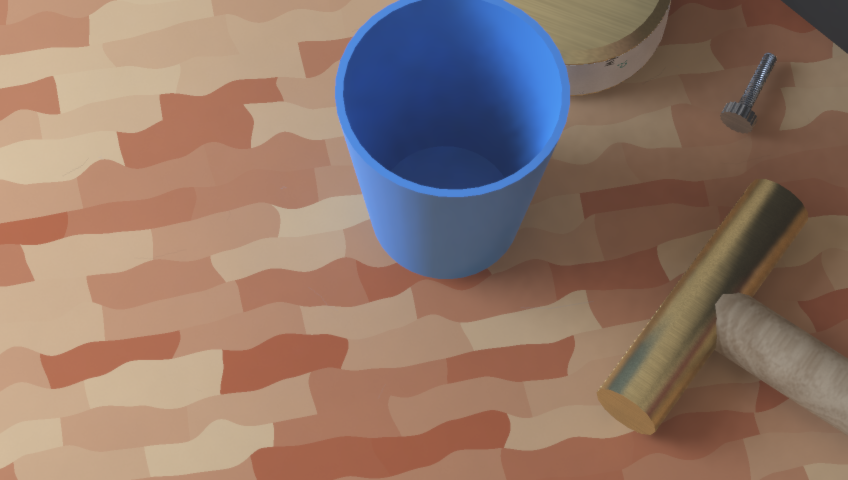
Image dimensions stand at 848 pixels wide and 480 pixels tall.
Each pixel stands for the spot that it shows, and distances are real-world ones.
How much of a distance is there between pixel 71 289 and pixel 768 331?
0.273m

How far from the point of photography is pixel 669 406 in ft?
3.096

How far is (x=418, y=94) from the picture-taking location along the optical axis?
3.180 ft

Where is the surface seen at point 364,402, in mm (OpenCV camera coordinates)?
(-23, 63, 960)

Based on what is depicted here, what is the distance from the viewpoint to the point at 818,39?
1032mm

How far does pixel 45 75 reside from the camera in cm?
101.8

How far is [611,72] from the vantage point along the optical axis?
100.3 centimetres

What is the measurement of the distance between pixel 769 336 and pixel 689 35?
0.150 metres

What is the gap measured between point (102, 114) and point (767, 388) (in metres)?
0.290

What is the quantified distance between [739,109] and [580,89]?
65 mm

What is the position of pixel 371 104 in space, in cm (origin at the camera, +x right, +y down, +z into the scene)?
(-2.0, -5.2, 94.9)

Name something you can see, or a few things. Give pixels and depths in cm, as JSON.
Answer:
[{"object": "hammer", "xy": [730, 324], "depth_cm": 95.1}]

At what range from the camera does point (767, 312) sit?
954 mm

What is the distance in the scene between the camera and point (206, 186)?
0.998 meters

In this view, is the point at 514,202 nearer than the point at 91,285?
Yes

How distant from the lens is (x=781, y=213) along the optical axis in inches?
38.16

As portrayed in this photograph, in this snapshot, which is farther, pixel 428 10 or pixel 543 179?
pixel 543 179
